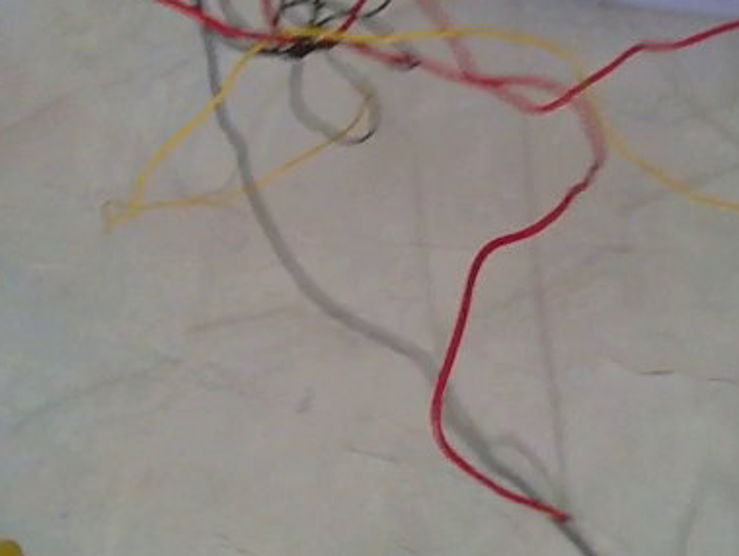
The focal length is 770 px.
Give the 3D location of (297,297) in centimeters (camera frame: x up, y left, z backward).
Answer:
(-1.0, 3.6, -38.6)

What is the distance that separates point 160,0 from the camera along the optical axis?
0.557 meters

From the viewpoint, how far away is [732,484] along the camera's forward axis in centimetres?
25.6

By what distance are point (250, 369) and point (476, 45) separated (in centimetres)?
20.0

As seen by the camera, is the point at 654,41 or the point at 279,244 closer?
the point at 654,41

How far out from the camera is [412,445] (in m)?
0.322

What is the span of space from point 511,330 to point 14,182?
1.330 feet

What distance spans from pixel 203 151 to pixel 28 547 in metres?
0.241

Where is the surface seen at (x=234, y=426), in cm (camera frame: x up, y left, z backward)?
(-7.2, 6.5, -37.3)

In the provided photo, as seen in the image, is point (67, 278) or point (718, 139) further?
point (67, 278)

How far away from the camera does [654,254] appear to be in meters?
0.302

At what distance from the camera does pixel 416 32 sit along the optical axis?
0.418 m

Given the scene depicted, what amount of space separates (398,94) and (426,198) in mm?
69

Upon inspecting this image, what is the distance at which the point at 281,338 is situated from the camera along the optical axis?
380 millimetres

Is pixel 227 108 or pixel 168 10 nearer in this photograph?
pixel 227 108

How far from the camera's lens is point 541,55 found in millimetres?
369

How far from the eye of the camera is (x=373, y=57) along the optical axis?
425mm
